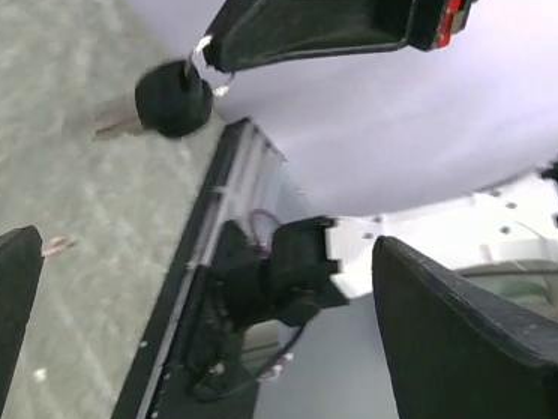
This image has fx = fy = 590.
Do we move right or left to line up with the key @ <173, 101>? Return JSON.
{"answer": "left"}

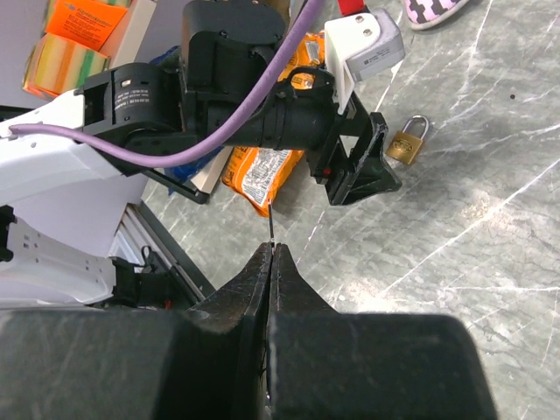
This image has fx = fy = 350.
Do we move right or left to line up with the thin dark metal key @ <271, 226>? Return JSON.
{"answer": "left"}

